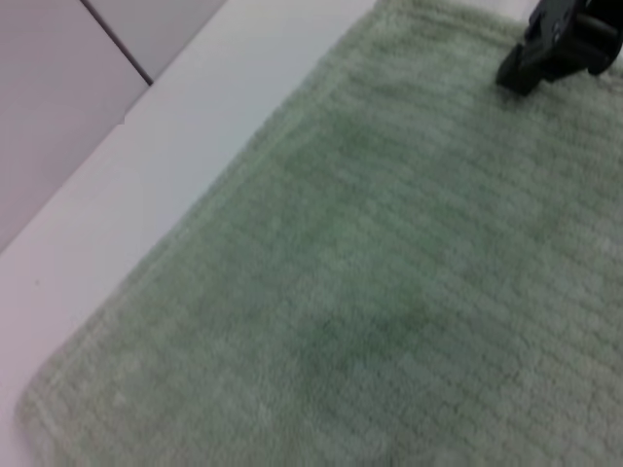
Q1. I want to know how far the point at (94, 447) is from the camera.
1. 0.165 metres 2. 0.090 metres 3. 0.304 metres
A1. 3

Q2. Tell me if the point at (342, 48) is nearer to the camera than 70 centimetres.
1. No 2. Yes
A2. 2

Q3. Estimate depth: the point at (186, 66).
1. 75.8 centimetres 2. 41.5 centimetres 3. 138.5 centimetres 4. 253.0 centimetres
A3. 2

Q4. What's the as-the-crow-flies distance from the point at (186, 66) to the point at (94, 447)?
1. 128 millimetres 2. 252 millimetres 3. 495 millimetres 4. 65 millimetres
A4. 2

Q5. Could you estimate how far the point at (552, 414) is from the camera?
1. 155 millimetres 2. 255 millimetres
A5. 2

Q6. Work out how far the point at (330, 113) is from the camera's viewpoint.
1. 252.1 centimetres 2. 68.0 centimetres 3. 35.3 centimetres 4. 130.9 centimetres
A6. 3

